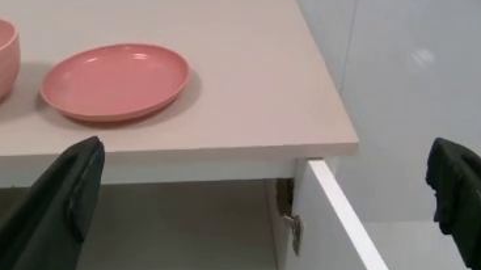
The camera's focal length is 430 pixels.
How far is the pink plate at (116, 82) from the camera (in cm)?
49.1
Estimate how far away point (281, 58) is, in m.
0.569
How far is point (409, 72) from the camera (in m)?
1.075
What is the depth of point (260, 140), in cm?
43.2
